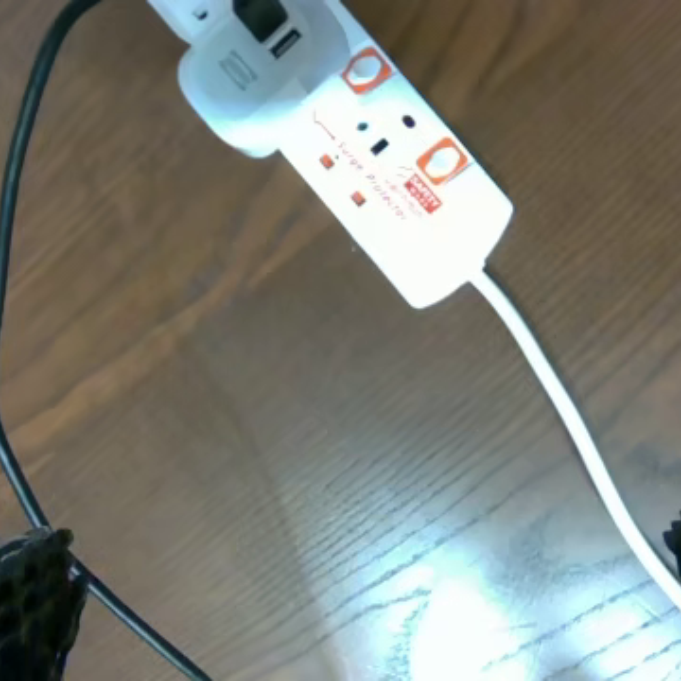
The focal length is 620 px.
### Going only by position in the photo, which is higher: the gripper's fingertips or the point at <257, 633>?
The gripper's fingertips

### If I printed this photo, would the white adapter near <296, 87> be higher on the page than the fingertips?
Yes

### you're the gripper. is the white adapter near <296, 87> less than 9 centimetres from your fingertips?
No

